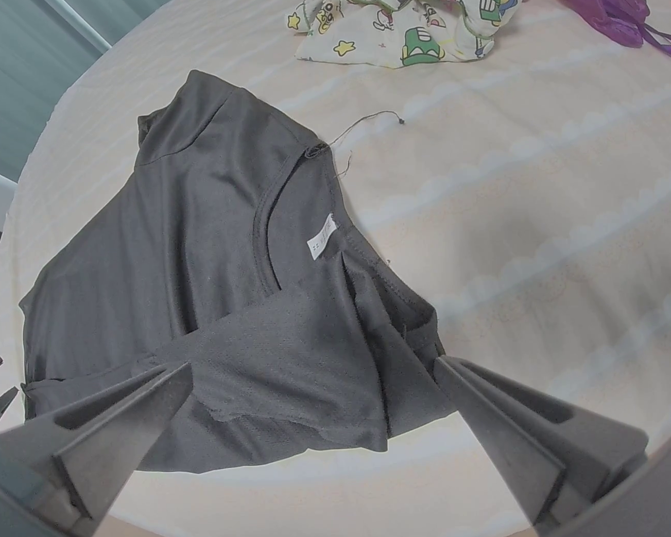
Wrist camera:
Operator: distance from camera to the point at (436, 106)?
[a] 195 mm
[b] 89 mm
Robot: [a]
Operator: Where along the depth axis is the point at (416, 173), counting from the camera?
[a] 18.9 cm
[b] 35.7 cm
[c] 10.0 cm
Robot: [a]
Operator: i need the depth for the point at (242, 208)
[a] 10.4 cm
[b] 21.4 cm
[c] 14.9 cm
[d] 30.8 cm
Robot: [b]
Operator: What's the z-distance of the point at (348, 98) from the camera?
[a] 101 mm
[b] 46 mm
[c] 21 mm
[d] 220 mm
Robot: [d]
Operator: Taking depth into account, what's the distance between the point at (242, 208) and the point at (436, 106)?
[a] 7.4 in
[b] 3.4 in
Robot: [a]
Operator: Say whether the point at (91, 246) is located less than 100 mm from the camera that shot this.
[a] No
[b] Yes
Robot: [a]
